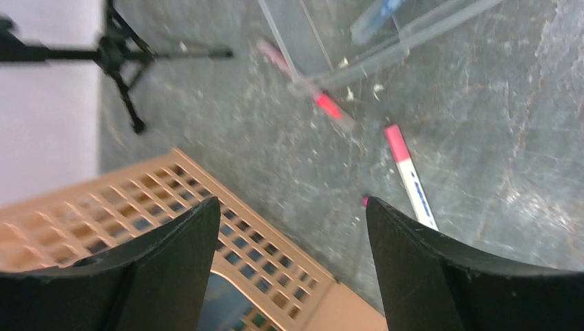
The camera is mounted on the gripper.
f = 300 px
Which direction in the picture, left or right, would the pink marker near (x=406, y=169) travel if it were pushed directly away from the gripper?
Right

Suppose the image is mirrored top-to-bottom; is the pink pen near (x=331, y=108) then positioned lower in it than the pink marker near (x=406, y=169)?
Yes

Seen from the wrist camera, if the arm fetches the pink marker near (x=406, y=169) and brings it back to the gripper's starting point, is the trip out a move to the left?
No

